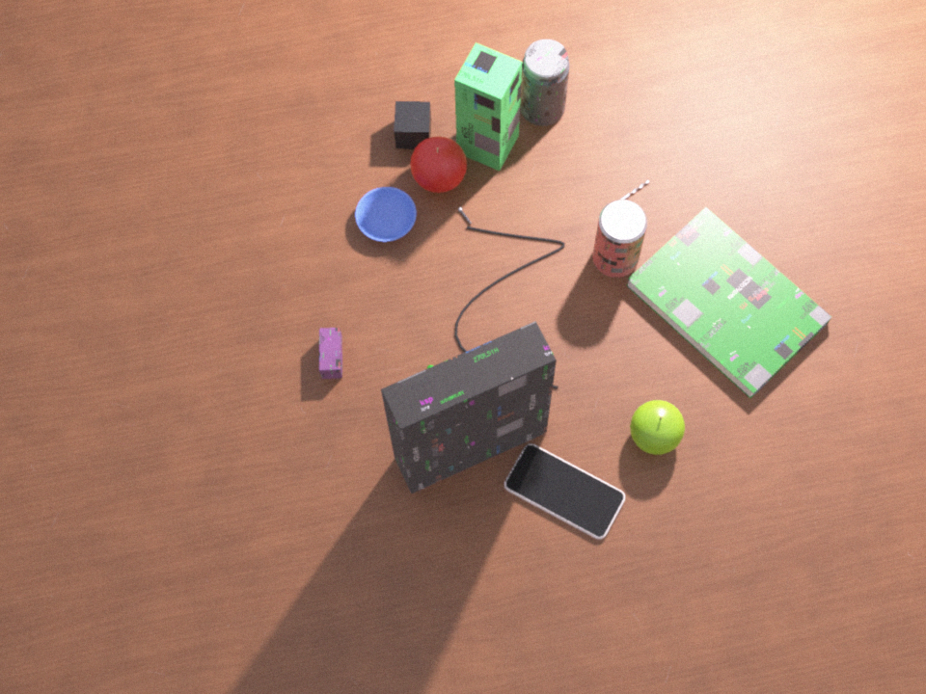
how wide the jar located at (544,82) is?
0.07 m
The phone located at (564,491), length end to end?
0.15 m
How broad is the phone located at (564,491)?
0.07 m
